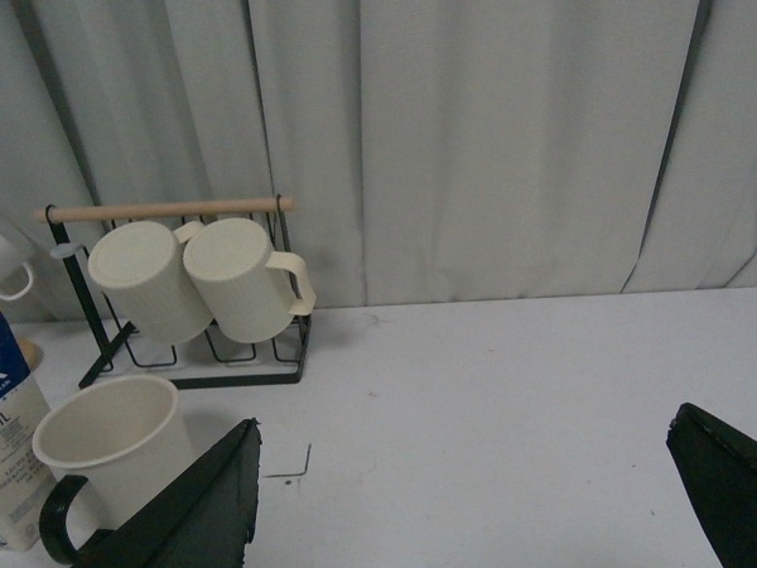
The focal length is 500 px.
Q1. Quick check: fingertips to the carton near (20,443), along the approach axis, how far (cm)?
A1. 17.3

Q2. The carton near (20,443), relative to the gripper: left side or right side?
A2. left

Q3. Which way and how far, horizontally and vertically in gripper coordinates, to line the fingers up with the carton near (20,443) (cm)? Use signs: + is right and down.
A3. (-27.3, 18.2)

